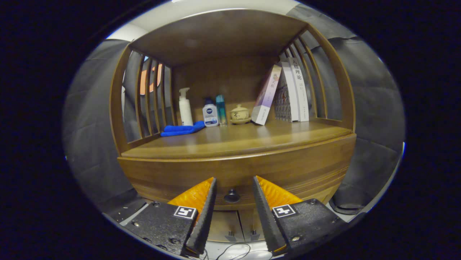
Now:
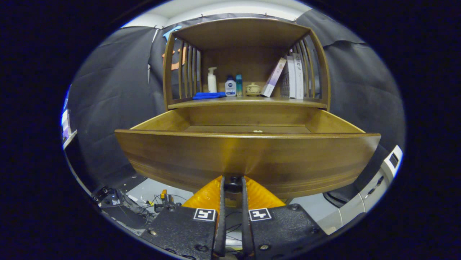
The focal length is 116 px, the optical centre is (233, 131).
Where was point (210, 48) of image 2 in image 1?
[181, 62]
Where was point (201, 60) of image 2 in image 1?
[171, 79]
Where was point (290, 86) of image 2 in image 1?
[291, 104]
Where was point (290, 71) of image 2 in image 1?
[288, 83]
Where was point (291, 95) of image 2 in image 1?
[293, 117]
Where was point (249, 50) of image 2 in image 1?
[230, 61]
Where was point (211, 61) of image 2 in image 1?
[184, 80]
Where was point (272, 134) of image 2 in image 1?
moved
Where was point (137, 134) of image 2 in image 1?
moved
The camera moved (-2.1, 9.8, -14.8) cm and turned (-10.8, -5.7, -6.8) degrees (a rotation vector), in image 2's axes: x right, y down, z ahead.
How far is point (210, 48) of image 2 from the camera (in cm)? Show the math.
Same point in image 1: (181, 62)
Lens distortion: too large to triangulate
Depth by eye ~ 50.5 cm
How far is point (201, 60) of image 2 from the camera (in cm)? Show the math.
Same point in image 1: (171, 79)
Lens distortion: too large to triangulate
Depth by eye ~ 55.9 cm
